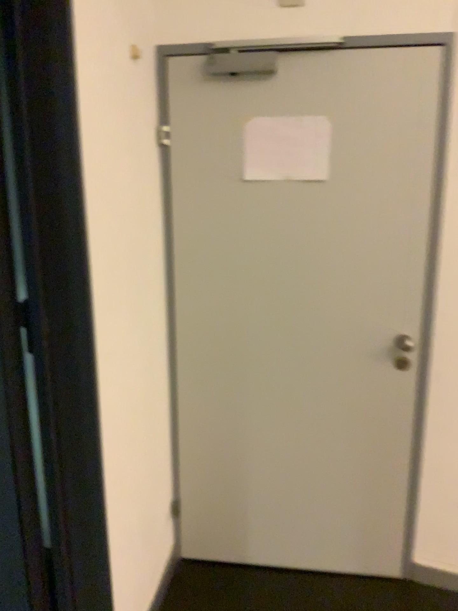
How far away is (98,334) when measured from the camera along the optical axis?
146 centimetres

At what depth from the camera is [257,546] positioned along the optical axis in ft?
7.18

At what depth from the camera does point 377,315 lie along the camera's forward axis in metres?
1.90

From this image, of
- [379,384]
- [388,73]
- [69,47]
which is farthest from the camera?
[379,384]

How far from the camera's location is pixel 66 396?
137 centimetres

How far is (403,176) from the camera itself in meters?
1.78

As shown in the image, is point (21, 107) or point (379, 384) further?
point (379, 384)

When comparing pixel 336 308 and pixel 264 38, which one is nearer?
pixel 264 38

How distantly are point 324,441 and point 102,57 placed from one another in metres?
1.56

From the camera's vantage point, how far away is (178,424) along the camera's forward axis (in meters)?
2.12

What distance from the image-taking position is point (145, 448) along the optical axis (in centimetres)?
193

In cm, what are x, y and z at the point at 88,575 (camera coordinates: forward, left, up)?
(149, 40, -80)

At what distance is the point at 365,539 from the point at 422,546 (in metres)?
0.22

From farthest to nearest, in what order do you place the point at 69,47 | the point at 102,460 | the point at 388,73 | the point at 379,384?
the point at 379,384 → the point at 388,73 → the point at 102,460 → the point at 69,47

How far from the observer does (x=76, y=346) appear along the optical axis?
134 centimetres

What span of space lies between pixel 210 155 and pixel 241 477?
1287 millimetres

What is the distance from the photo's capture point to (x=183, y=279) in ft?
6.46

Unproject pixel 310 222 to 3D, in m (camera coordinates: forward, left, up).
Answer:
(1.86, -0.30, 0.28)

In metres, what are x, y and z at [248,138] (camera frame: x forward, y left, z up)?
(1.81, -0.07, 0.56)

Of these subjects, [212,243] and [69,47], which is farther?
[212,243]

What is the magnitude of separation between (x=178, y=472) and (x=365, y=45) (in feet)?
5.78

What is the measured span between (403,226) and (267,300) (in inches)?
21.8

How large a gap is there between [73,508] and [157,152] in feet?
4.00
